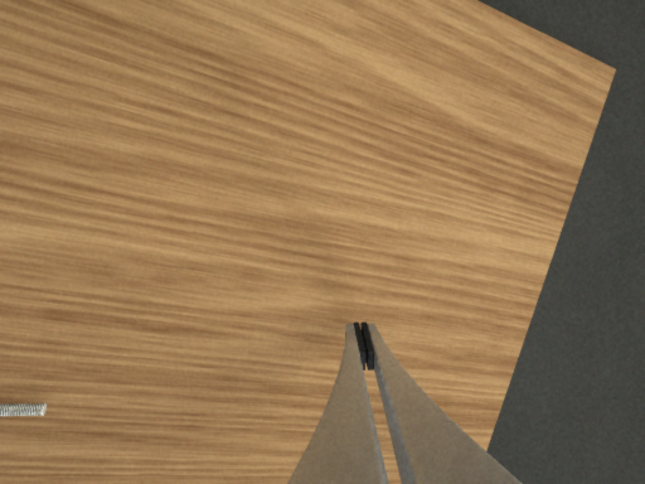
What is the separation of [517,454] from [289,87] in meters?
0.164

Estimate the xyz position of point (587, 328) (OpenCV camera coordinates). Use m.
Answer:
(0.106, 0.034, 0.160)

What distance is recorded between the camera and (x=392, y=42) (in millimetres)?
111

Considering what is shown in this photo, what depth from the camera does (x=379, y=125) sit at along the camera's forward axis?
0.114 metres

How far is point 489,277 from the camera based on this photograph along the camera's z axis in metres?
0.137

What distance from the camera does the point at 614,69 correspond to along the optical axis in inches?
5.30

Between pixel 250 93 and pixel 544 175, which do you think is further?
pixel 544 175

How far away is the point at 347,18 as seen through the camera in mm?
106

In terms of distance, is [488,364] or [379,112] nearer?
[379,112]

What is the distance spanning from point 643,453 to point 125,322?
23.1 cm

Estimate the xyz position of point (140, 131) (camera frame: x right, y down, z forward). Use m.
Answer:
(-0.044, -0.027, 0.097)

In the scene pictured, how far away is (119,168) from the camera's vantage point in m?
0.097

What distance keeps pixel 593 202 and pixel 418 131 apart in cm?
7.9

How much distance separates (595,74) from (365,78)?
82mm

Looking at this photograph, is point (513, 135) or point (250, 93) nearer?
point (250, 93)

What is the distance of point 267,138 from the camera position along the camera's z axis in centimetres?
10.6

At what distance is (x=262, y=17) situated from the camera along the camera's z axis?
10.0cm
